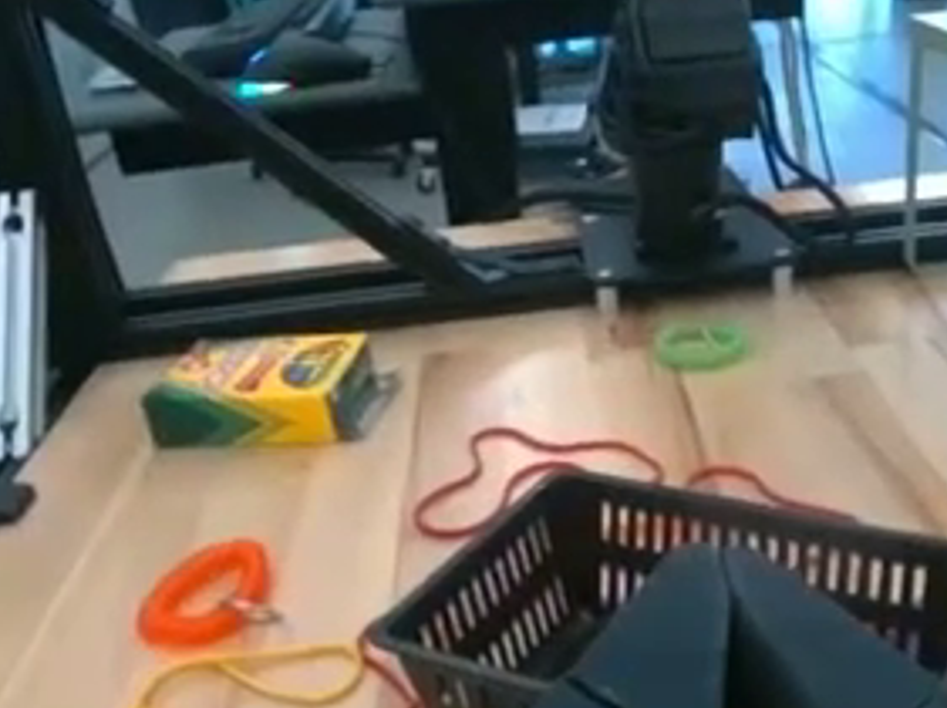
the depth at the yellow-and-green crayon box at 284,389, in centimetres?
53.8 centimetres
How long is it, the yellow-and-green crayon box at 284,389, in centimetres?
11.5 centimetres
